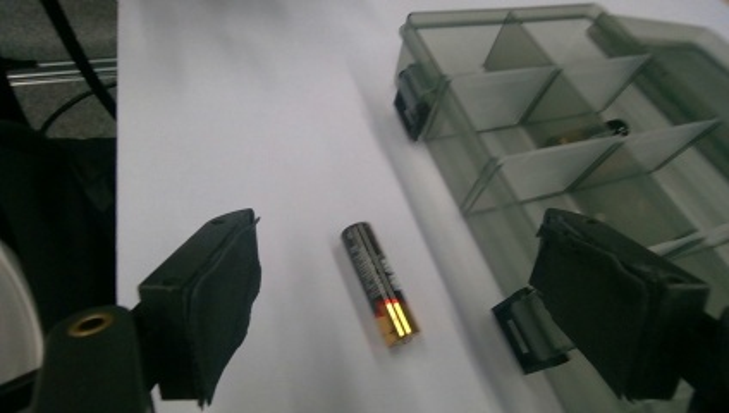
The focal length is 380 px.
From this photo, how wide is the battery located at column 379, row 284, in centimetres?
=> I'd put it at 1.3 centimetres.
